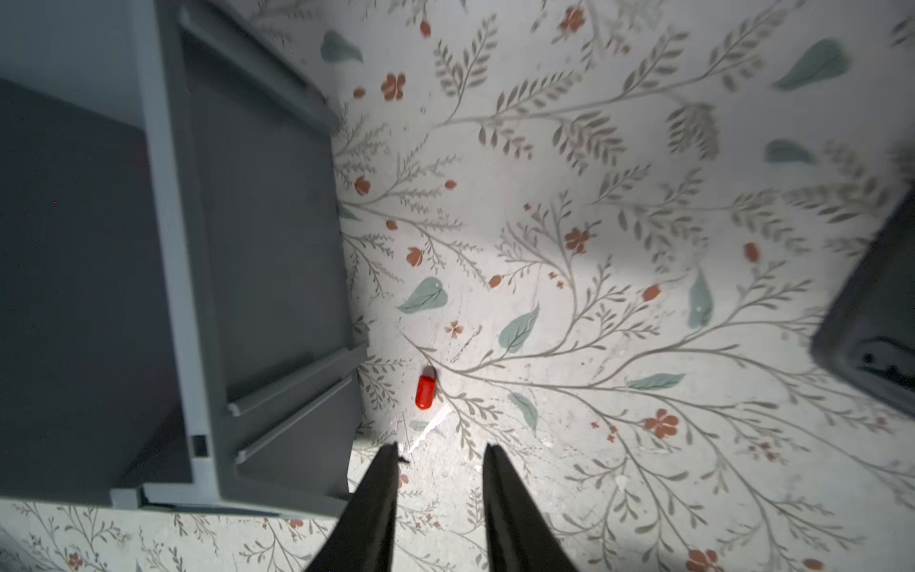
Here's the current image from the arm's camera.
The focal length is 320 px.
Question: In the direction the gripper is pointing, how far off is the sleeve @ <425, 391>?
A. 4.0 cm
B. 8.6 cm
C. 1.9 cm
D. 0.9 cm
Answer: B.

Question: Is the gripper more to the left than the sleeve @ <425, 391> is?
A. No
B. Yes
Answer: A.

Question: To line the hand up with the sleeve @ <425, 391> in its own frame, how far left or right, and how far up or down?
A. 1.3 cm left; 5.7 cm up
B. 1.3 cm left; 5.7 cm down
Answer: B.

